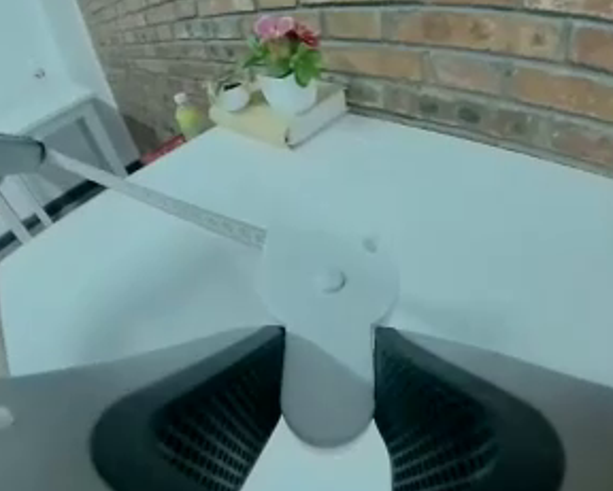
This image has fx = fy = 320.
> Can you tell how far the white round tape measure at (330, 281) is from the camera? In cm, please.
Roughly 11.8 cm from the viewpoint.
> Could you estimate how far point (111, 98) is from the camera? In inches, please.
Its depth is about 66.6 in.
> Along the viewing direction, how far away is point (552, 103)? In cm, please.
Its depth is about 29.5 cm.
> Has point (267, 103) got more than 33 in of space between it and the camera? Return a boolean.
False
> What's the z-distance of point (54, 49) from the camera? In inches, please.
Around 53.1 in.
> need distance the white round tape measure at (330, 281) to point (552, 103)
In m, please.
About 0.379 m apart.
